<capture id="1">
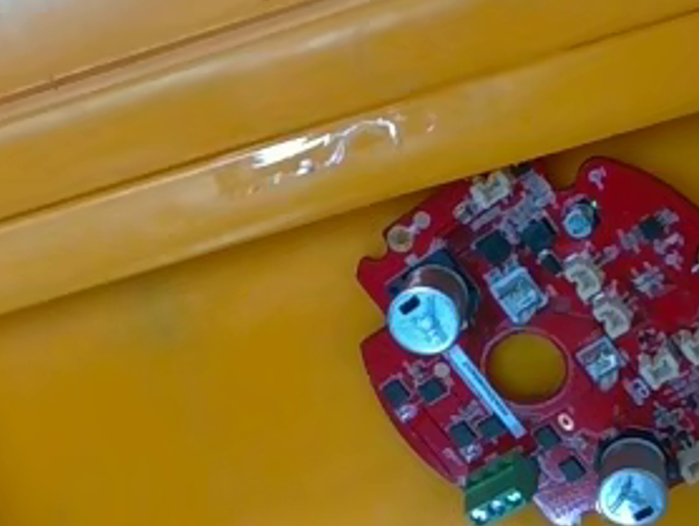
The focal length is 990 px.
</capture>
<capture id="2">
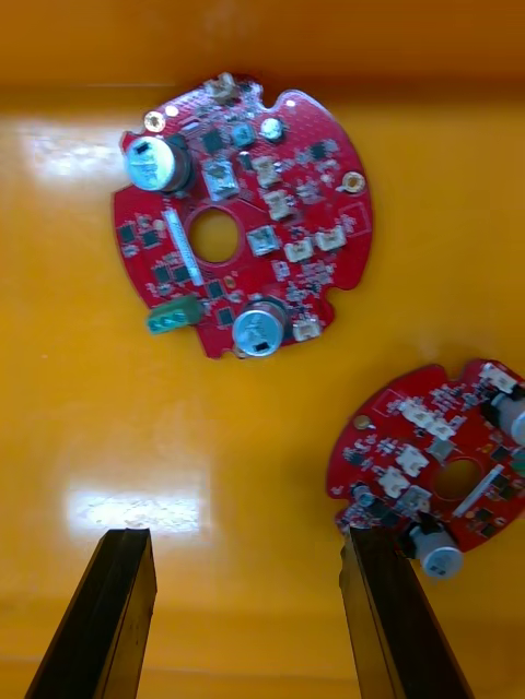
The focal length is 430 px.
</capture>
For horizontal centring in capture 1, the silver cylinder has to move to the left.
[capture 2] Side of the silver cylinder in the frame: left.
